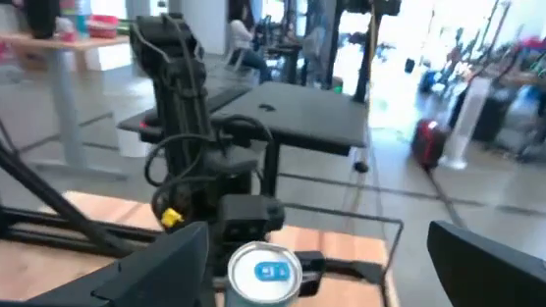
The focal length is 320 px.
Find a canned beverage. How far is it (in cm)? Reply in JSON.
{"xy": [265, 275], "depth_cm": 21.8}
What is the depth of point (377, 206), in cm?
250.7
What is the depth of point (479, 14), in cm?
421.9
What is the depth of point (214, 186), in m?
0.362
